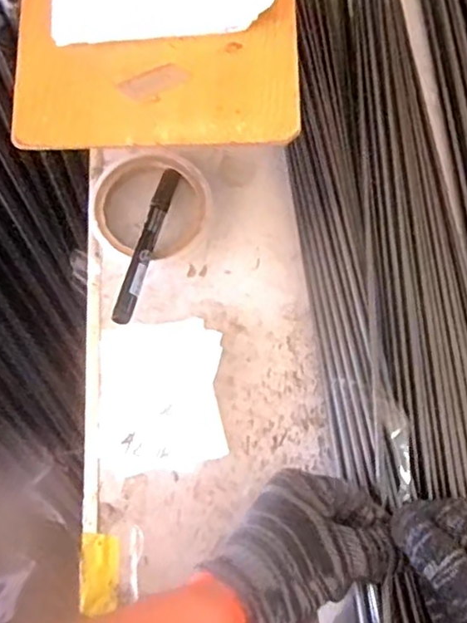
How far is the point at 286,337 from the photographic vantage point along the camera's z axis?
1.647ft

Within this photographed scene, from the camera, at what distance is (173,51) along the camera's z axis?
0.449m

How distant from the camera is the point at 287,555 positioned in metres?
0.342

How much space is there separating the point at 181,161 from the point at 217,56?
0.109 meters

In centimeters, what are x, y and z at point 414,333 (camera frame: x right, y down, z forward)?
(13.5, 1.7, 46.4)

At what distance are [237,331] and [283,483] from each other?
0.511ft

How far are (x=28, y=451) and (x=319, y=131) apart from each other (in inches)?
26.52

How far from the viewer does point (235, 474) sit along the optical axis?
0.477 m

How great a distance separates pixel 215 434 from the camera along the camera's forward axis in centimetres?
47.9

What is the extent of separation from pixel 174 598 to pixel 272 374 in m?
0.202

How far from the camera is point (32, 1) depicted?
0.455 m

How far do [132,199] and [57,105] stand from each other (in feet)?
0.386

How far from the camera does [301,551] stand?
344 millimetres

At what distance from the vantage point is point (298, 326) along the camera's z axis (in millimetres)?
504

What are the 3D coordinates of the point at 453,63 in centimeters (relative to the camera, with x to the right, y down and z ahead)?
(19.2, -21.5, 54.6)

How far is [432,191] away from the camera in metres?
0.500

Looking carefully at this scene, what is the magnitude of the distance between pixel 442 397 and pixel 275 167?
23.7 cm

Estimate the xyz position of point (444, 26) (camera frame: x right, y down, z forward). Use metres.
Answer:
(0.187, -0.251, 0.554)

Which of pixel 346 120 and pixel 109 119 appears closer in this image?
pixel 109 119
